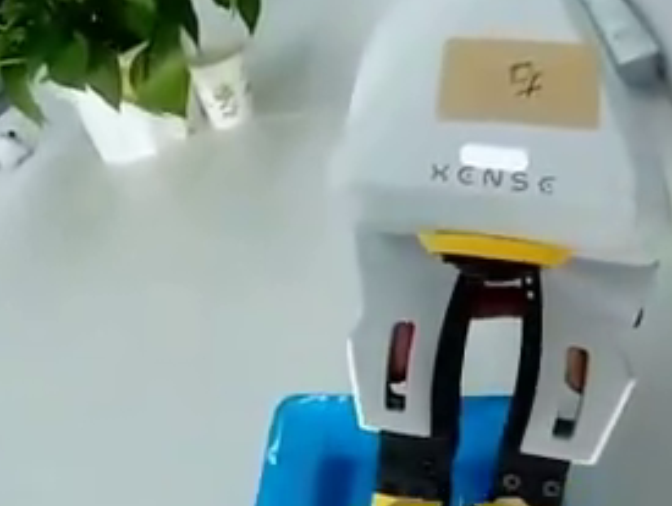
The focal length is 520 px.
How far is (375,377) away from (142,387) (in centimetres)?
21.7

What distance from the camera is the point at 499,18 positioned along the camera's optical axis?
7.8 centimetres

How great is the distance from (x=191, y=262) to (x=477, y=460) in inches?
10.31

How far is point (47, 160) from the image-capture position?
2.051ft

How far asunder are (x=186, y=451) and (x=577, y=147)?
268 millimetres

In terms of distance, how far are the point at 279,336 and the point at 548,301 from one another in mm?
217

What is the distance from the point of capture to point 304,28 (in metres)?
0.802

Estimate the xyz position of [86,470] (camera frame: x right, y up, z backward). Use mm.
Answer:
(-160, -127, -272)

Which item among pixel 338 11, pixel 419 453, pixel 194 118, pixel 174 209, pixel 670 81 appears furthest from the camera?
pixel 338 11

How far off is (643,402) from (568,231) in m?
0.220

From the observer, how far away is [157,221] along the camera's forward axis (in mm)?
448

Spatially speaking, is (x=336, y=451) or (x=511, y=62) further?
(x=336, y=451)

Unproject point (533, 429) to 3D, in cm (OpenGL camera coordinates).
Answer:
(5.5, -5.0, -13.3)

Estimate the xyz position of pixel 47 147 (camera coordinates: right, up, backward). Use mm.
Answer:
(-429, 151, -660)

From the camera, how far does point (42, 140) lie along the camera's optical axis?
0.688 metres

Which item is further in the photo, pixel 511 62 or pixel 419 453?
pixel 419 453

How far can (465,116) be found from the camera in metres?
0.076

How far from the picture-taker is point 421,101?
80 mm

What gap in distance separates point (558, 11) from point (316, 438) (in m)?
0.209

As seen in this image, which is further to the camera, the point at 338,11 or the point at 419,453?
the point at 338,11

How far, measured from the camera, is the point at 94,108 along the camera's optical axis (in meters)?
0.509

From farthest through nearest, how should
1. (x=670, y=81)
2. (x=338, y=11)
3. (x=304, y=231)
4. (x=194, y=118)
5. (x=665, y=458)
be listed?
(x=338, y=11)
(x=194, y=118)
(x=304, y=231)
(x=665, y=458)
(x=670, y=81)

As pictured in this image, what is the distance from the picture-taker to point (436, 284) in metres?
0.144
